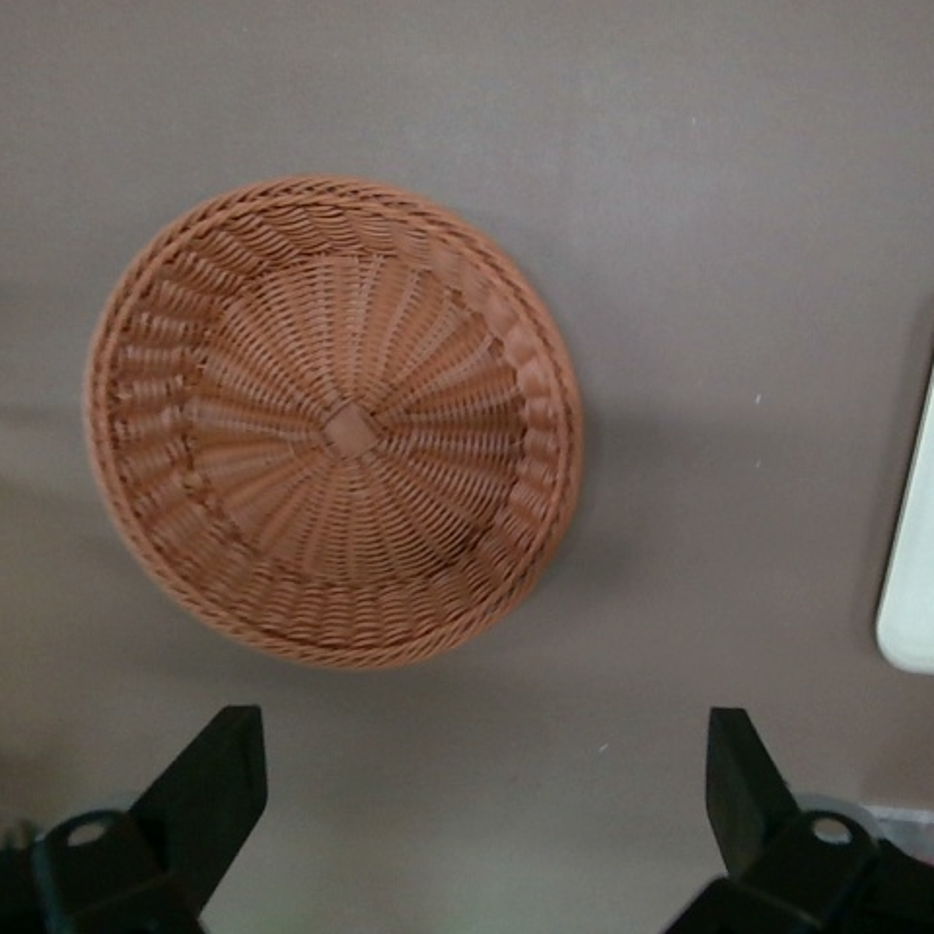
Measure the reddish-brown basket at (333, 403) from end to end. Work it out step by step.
Physical size ≈ 28.9 cm
Edges: (88, 422), (580, 422)
Size in pixels = 580 - 88 = 492 px
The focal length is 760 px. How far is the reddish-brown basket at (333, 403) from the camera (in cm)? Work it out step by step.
Distance = focal length * physical size / size in pixels = 760 * 28.9 / 492 = 44.6 cm
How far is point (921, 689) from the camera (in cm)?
53.7
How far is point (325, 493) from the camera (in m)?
0.491
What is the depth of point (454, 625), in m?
0.468
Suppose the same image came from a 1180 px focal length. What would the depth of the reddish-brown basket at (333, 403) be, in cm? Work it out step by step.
Distance = focal length * physical size / size in pixels = 1180 * 28.9 / 492 = 69.3 cm
